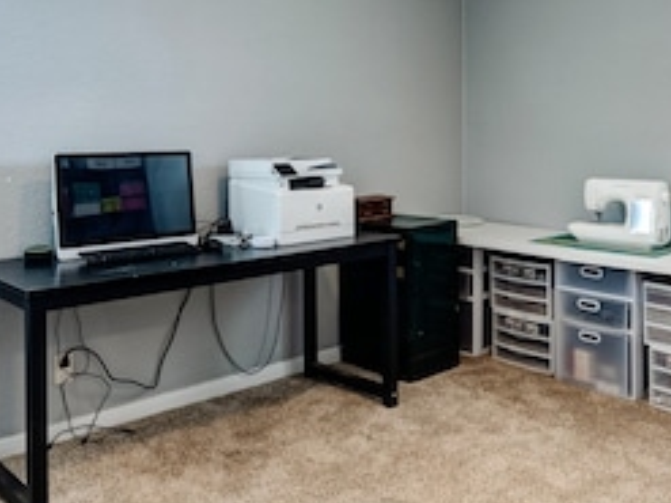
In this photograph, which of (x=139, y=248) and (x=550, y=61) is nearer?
(x=139, y=248)

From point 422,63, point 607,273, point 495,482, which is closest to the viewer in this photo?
point 495,482

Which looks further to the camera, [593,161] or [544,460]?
[593,161]

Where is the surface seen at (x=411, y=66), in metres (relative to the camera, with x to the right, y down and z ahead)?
(0.42, -1.04, 4.29)

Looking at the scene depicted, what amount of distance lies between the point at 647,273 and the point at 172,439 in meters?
2.13

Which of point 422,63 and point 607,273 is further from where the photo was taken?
point 422,63

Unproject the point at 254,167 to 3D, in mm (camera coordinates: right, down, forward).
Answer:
(-348, -368, 3292)

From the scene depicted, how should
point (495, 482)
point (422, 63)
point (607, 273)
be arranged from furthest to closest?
point (422, 63)
point (607, 273)
point (495, 482)

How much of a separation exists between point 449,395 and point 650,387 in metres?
0.86

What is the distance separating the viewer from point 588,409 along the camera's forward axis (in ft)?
11.5

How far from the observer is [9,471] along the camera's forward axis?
2.67 meters

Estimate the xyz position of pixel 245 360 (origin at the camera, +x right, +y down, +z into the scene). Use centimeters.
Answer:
(-42, 48, 373)

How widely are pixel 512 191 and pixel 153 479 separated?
8.52 ft

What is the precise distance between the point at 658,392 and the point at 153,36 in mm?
2634

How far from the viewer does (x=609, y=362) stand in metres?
3.68

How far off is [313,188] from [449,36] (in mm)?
1717

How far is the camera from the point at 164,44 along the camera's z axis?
3206 mm

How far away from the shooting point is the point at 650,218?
11.9ft

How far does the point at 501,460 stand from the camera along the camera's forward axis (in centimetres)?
298

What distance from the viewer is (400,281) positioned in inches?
147

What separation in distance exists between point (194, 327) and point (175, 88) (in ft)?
3.43

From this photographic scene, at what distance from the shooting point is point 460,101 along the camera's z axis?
15.1ft

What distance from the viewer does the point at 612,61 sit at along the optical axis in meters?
3.97
